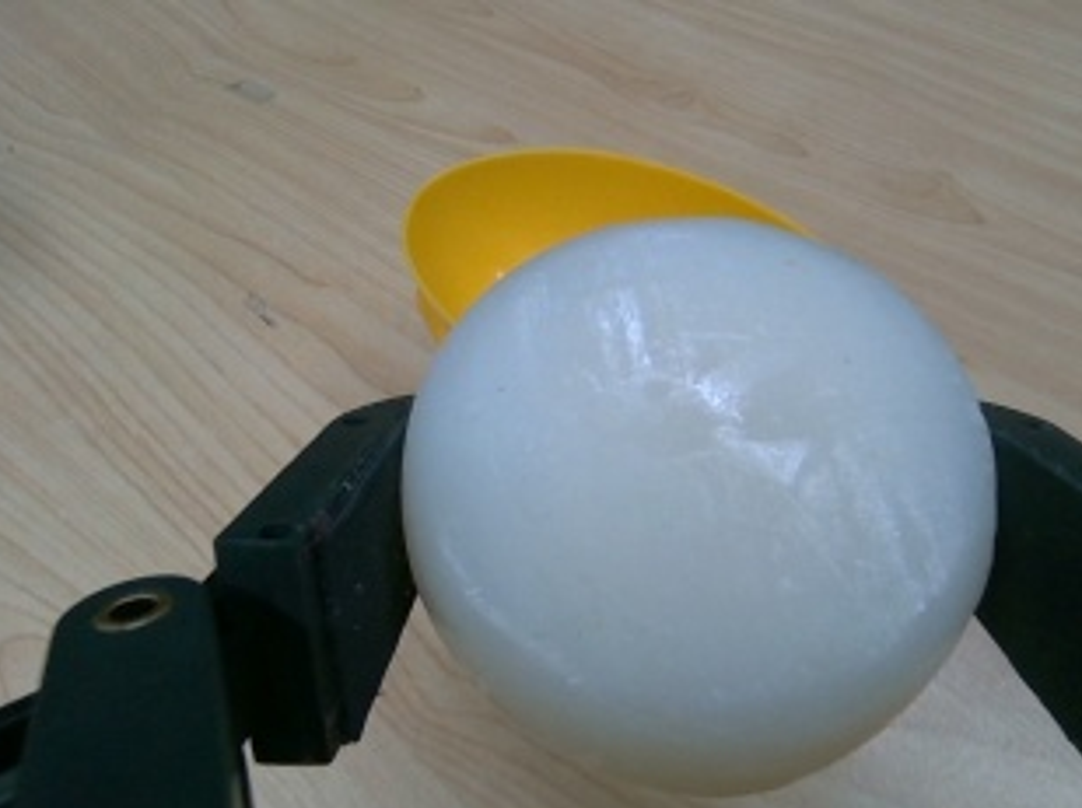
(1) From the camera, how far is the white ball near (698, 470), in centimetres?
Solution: 7.3
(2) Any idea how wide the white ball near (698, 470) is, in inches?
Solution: 2.4
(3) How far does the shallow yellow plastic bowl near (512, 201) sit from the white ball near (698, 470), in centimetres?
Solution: 15.5
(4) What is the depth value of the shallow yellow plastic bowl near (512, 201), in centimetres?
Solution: 20.9
